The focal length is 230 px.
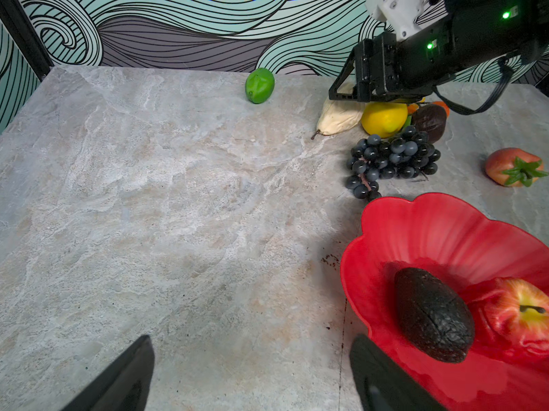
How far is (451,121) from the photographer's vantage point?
1.647 feet

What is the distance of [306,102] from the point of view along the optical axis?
0.477 metres

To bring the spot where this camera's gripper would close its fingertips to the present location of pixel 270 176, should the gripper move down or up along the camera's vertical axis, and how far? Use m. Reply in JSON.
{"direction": "up", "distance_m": 0.092}

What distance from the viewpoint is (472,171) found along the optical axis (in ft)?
1.392

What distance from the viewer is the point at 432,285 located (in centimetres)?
23.8

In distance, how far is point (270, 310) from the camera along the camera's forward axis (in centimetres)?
24.5

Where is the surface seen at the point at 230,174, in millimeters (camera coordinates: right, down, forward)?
(-69, -43, 343)

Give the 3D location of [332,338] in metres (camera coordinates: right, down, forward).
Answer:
(0.057, 0.128, 0.240)

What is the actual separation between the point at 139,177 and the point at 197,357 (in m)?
0.237

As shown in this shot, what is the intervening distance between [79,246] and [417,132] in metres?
0.490

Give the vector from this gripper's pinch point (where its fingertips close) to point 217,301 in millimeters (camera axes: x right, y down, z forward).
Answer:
(-53, 45, 148)

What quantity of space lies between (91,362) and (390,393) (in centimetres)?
25.3

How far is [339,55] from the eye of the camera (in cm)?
55.2

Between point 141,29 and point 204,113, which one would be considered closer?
point 204,113

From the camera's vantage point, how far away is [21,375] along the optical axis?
18.1 centimetres

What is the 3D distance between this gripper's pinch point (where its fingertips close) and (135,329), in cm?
18.9

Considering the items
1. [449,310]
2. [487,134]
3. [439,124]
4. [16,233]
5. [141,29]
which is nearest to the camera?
[449,310]

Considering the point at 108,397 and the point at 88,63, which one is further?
the point at 88,63

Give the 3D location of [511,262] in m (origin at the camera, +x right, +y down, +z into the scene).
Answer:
(0.267, 0.061, 0.290)

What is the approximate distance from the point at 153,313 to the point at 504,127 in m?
0.695

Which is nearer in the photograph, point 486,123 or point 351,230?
point 351,230

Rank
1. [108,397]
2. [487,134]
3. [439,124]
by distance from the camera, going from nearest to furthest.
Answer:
[108,397] → [439,124] → [487,134]

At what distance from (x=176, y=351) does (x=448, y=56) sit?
0.395 metres

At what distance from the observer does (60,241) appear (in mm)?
250

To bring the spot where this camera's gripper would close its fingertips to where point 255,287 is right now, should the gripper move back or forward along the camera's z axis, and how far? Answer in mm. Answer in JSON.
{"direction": "forward", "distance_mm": 163}

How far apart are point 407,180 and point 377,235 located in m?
0.152

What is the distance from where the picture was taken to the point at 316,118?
45.1cm
